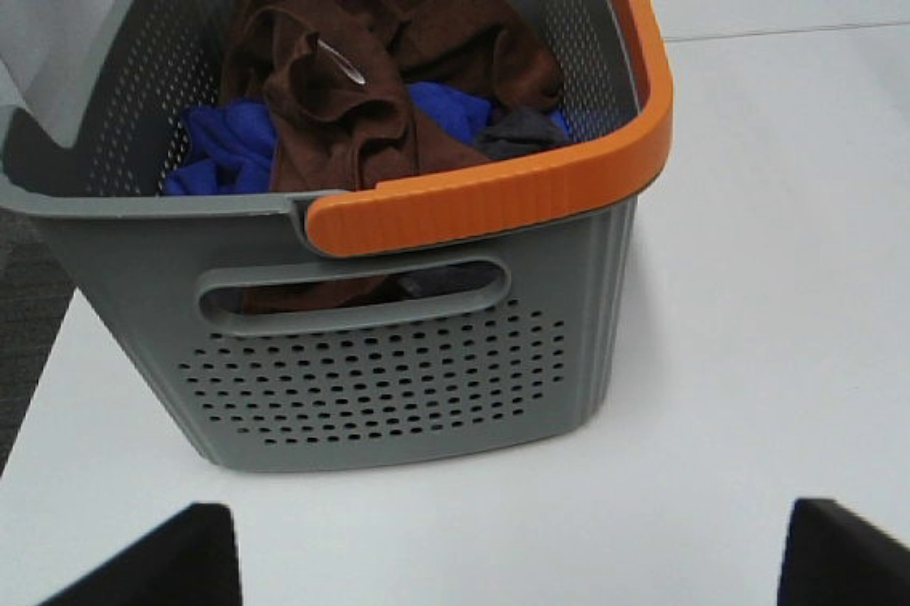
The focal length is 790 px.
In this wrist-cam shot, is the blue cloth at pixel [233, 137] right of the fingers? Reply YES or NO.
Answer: NO.
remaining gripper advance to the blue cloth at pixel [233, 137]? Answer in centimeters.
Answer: 38.2cm.
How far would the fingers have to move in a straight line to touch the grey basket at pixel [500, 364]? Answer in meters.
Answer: 0.245m.
